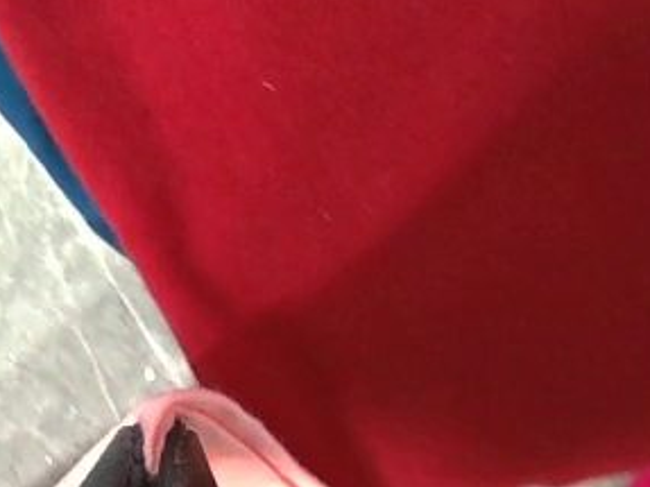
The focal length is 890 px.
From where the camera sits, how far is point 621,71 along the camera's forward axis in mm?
119

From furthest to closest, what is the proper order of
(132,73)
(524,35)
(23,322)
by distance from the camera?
(23,322) → (132,73) → (524,35)

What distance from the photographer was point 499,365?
5.47 inches

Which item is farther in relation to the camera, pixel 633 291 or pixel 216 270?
pixel 216 270

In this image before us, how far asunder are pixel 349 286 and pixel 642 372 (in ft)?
0.143

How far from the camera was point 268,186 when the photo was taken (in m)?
0.142

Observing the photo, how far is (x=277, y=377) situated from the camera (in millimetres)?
152

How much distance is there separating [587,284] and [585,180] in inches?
0.59

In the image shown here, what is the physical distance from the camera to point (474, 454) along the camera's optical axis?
14.8 cm

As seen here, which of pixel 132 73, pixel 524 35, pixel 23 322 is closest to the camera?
pixel 524 35

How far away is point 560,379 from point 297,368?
4.2cm

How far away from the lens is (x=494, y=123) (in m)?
0.126

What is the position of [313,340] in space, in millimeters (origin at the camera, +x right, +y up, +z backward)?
(-2, -16, -148)

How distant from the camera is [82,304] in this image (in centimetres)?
23.8

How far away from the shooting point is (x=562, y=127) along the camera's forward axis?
0.406ft

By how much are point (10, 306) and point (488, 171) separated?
0.163 meters

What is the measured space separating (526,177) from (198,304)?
0.058 metres

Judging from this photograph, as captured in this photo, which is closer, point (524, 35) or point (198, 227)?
point (524, 35)

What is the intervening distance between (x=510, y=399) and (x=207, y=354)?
5.1 centimetres

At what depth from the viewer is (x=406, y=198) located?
13.4 cm

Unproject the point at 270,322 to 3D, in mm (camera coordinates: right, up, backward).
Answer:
(-9, -13, -149)

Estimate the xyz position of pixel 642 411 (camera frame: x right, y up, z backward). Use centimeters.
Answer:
(4.6, -2.5, -13.5)

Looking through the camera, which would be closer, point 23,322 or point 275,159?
point 275,159
